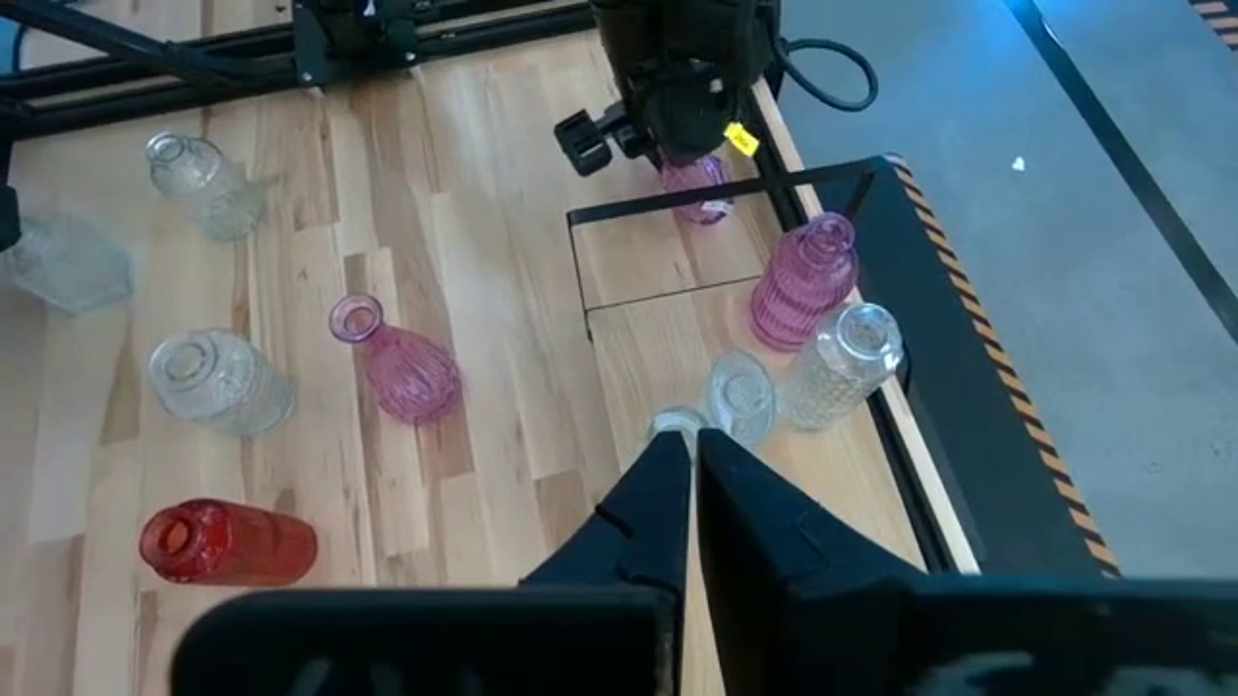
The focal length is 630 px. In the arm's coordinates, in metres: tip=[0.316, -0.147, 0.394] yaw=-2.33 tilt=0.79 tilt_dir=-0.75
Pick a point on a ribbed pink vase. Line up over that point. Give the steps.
Ribbed pink vase: at (805, 287)
Where the gripper would land: (648, 593)
Gap right in the picture ~ 0.105 m
Gap up in the picture ~ 0.183 m
Picture right, in the arm's axes = (cos(yaw), sin(yaw)) = (cos(-2.33), sin(-2.33)) = (-0.688, -0.725)
Picture up, in the arm's axes = (-sin(yaw), cos(yaw)) = (0.725, -0.688)
Move = gap right * picture right + gap up * picture up = 0.105 * (-0.688, -0.725) + 0.183 * (0.725, -0.688) = (0.060, -0.202) m
New position = tip + move = (0.316, -0.147) + (0.060, -0.202) = (0.376, -0.349) m
Length of the move = sqrt(0.060**2 + (-0.202)**2) = 0.211 m
Lined up to begin with (within 0.02 m)? 0.211 >= 0.02, so no
